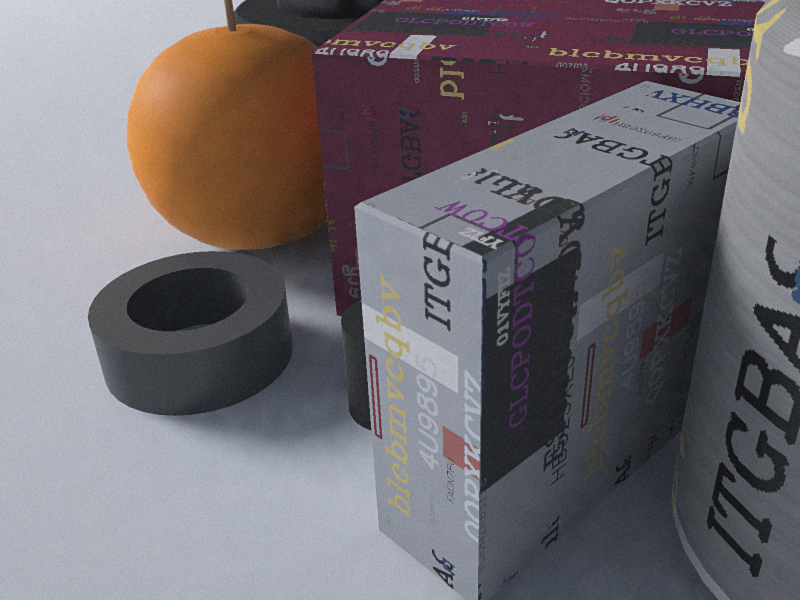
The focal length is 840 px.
Which is at a greater distance from the camera, point (x=541, y=176) or point (x=282, y=316)?
[A] point (x=282, y=316)
[B] point (x=541, y=176)
[A]
Which is at a greater distance from the camera, point (x=61, y=342) or point (x=728, y=422)?
[A] point (x=728, y=422)
[B] point (x=61, y=342)
[B]
Which is at a greater distance from the camera, the box seen at (x=537, y=324) or point (x=243, y=206)?
[A] point (x=243, y=206)
[B] the box seen at (x=537, y=324)
[A]
Which is at a greater distance from the camera, point (x=356, y=275) or point (x=574, y=356)?
[A] point (x=574, y=356)
[B] point (x=356, y=275)
[B]
